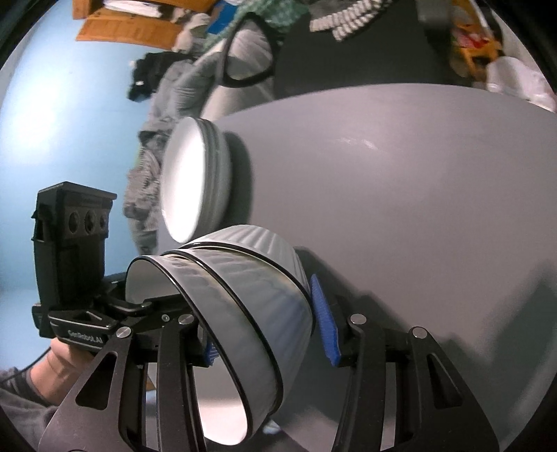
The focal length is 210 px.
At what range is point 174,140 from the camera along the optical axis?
28.1cm

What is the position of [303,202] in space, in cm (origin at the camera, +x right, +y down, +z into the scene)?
(2.6, -1.7, 16.7)

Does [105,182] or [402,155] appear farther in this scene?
[105,182]

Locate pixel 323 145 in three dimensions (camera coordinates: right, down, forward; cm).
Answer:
(4.0, -5.9, 15.1)

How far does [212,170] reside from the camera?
201mm

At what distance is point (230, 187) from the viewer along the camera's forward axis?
249mm

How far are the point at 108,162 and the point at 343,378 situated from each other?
2127mm

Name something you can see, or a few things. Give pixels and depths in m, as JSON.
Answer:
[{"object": "black office chair", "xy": [348, 48], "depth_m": 0.320}]

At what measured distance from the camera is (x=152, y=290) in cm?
12.9

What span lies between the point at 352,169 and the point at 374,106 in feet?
0.156

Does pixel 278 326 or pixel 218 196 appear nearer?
pixel 278 326

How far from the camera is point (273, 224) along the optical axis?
0.639 ft

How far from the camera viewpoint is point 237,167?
23.8 cm

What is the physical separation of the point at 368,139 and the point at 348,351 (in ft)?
0.402

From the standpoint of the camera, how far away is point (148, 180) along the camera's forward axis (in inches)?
46.25

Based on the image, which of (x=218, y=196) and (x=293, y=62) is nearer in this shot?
(x=218, y=196)

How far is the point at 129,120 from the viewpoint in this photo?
150.6 cm

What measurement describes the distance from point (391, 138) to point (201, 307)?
0.446 ft
